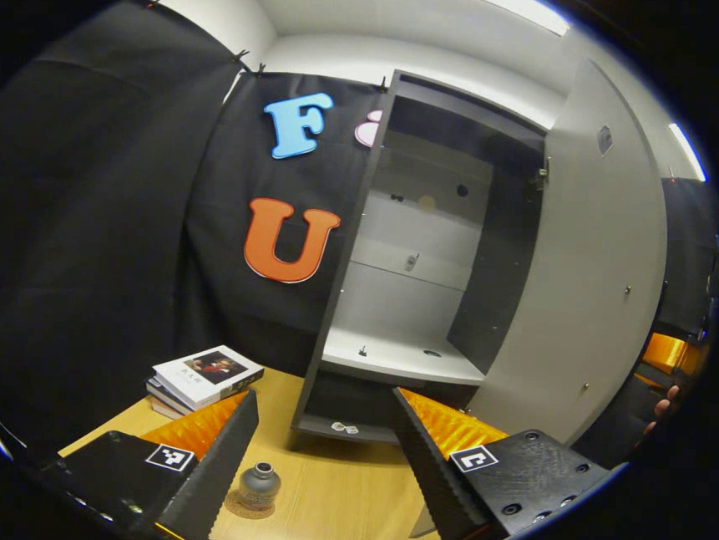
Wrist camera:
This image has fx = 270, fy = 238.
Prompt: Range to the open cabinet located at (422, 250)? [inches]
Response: 26.4 in

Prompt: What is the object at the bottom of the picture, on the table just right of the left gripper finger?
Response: It is a small dark grey bottle or jar with a short neck.

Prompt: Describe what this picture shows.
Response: A gripper reaches over a wooden table with a small dark bottle, a stack of books and an open cabinet, in front of black cloth with colourful letters on it.

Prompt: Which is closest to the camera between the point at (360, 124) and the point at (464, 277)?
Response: the point at (464, 277)

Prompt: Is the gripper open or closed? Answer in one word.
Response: Open

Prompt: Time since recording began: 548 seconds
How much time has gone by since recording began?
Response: 548 seconds

